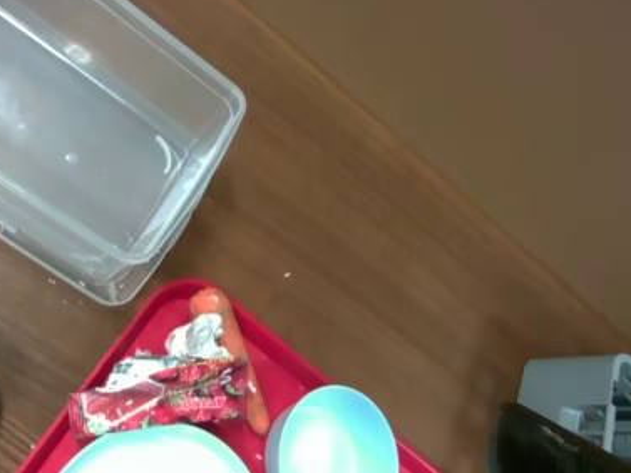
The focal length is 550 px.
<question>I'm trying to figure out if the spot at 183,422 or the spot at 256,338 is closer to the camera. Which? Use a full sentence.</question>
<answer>Checking the spot at 183,422 against the spot at 256,338, the one with less depth is the spot at 183,422.</answer>
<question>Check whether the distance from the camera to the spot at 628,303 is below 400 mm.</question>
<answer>no</answer>
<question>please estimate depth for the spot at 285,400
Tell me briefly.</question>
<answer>The spot at 285,400 sits 489 mm from the camera.</answer>
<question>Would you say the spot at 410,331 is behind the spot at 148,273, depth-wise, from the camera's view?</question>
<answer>yes</answer>
